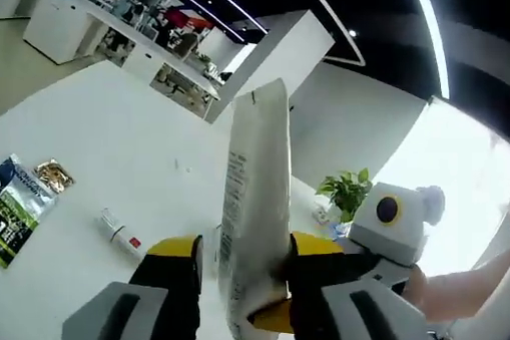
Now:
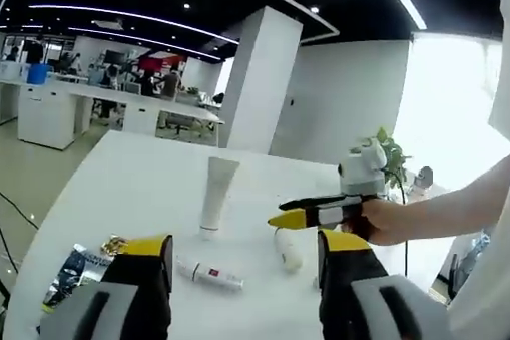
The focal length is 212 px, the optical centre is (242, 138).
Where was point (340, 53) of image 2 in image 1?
[356, 84]
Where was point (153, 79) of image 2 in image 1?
[173, 33]
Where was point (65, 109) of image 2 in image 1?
[78, 27]
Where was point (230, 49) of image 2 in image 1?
[257, 36]
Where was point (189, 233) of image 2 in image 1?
[130, 193]
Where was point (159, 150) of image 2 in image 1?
[144, 100]
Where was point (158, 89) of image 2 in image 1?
[173, 44]
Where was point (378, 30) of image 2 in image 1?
[402, 80]
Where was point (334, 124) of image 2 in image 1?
[322, 147]
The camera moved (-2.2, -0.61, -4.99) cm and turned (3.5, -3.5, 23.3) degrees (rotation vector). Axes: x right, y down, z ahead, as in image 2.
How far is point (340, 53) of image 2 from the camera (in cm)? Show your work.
Match in image 1: (356, 84)
Lens distortion: too large to triangulate
Depth ≈ 299.1 cm
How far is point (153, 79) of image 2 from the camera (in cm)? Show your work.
Match in image 1: (173, 33)
Lens distortion: too large to triangulate
Depth ≈ 414.9 cm
